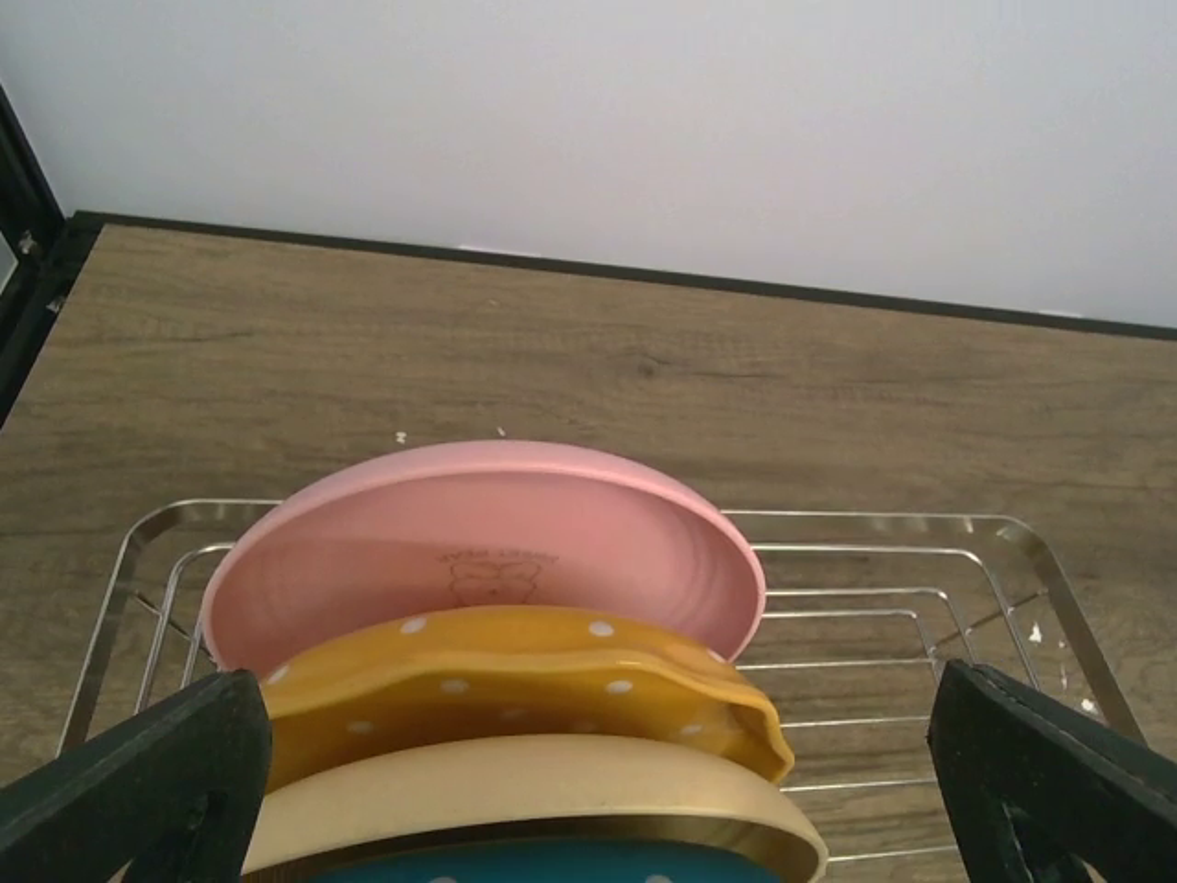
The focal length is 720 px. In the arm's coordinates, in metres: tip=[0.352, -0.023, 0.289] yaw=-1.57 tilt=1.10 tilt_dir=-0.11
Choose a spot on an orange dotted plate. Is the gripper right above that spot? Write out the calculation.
Orange dotted plate: pixel (475, 672)
Spot straight below the gripper: (535, 813)
Error right in the image ≈ -0.015 m
Error up in the image ≈ 0.032 m
Image right, in the arm's axes = (cos(yaw), sin(yaw)) = (cos(-1.57), sin(-1.57)) = (0.001, -1.000)
Image up, in the arm's axes = (-sin(yaw), cos(yaw)) = (1.000, 0.001)
Move = error right × image right + error up × image up = -0.015 × (0.001, -1.000) + 0.032 × (1.000, 0.001) = (0.032, 0.015) m
New position = tip + move = (0.352, -0.023) + (0.032, 0.015) = (0.384, -0.008) m
Distance to move = √(0.032² + 0.015²) = 0.035 m
Lined up (within 0.02 m)? 0.035 ≥ 0.02, so no
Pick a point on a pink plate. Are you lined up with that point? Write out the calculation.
Pink plate: pixel (401, 534)
Spot straight below the gripper: (535, 813)
Error right in the image ≈ -0.043 m
Error up in the image ≈ 0.096 m
Image right, in the arm's axes = (cos(yaw), sin(yaw)) = (cos(-1.57), sin(-1.57)) = (0.001, -1.000)
Image up, in the arm's axes = (-sin(yaw), cos(yaw)) = (1.000, 0.001)
Move = error right × image right + error up × image up = -0.043 × (0.001, -1.000) + 0.096 × (1.000, 0.001) = (0.096, 0.043) m
New position = tip + move = (0.352, -0.023) + (0.096, 0.043) = (0.448, 0.020) m
Distance to move = √(0.096² + 0.043²) = 0.105 m
Lined up (within 0.02 m)? 0.105 ≥ 0.02, so no
